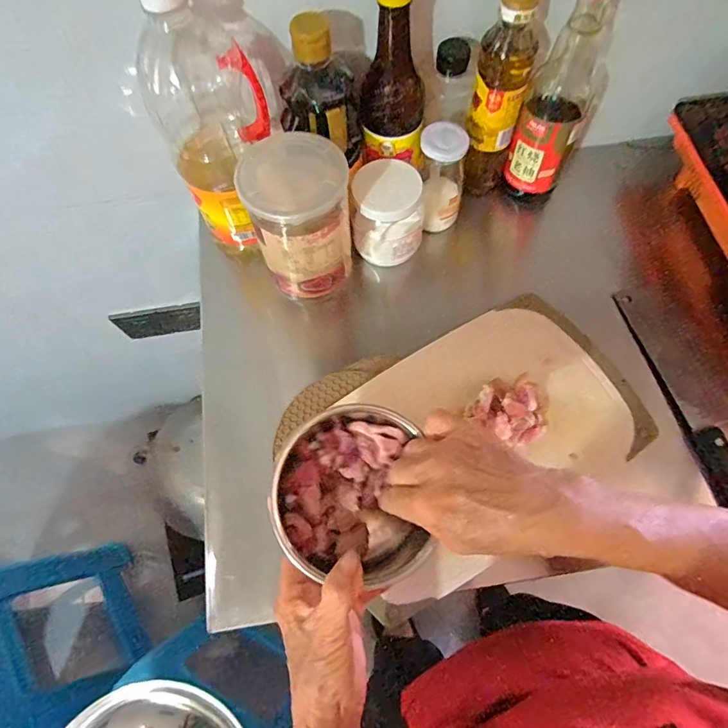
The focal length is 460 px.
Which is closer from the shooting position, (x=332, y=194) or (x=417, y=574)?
(x=417, y=574)

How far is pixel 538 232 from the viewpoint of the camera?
0.65 meters

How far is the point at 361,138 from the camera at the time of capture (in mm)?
488

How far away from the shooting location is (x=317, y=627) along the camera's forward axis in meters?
0.30

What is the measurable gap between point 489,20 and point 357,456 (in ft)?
1.43

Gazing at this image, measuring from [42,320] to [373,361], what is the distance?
1.31m

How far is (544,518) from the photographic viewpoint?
26.9cm

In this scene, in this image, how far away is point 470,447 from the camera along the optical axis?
29.7 centimetres

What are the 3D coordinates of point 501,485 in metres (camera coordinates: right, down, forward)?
(0.083, 0.073, 0.279)

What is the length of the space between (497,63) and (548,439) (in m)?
0.37

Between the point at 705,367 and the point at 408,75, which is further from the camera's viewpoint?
the point at 705,367

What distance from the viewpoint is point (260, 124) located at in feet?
1.54

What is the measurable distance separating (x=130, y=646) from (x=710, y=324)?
1.23 meters

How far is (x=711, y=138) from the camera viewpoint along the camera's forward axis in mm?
522

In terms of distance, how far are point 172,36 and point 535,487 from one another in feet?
1.58

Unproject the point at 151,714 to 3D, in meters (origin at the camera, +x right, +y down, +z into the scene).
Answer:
(-0.314, 0.519, 0.686)

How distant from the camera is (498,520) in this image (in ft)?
0.89

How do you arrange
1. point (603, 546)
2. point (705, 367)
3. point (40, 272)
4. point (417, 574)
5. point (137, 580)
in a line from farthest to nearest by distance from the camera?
point (40, 272) → point (137, 580) → point (705, 367) → point (417, 574) → point (603, 546)

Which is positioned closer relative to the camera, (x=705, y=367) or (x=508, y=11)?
(x=508, y=11)

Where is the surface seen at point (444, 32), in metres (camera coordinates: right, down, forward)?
(0.080, -0.331, 0.462)

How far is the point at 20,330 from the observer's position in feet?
4.53

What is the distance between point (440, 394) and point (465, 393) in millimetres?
27

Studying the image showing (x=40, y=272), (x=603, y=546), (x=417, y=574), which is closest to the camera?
(x=603, y=546)
